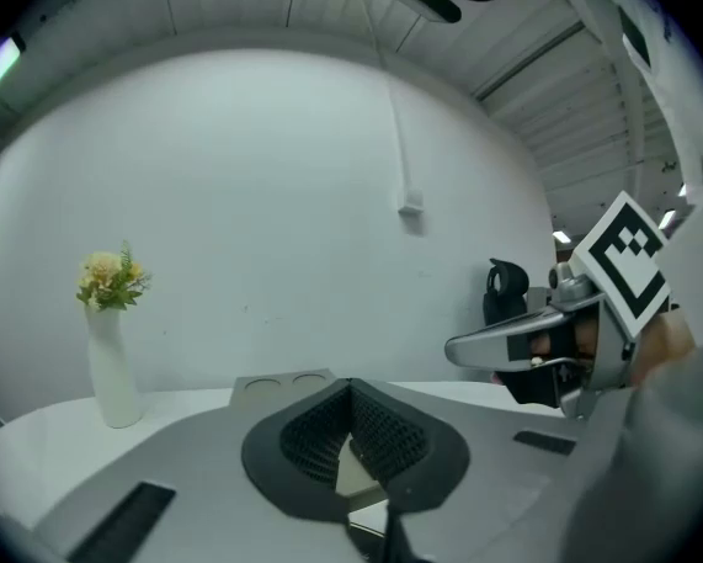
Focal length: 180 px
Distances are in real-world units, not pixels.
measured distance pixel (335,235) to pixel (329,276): 12.5 cm
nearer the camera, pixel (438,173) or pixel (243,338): Pixel (243,338)
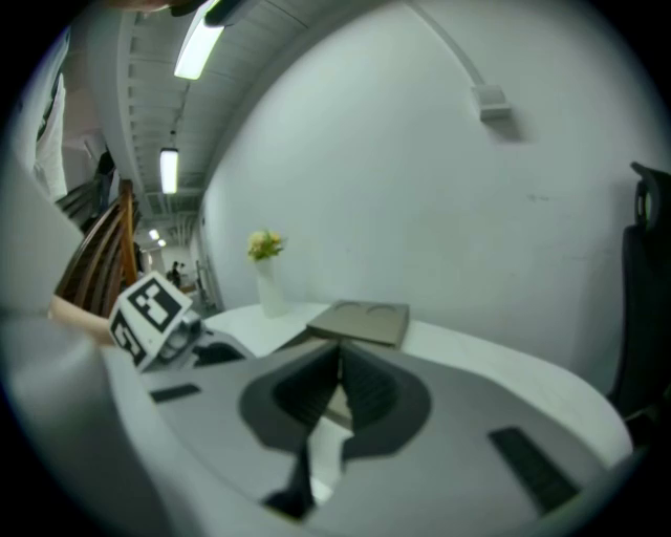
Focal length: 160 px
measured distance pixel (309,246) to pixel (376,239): 31.8 cm
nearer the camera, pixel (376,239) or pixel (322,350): Pixel (322,350)
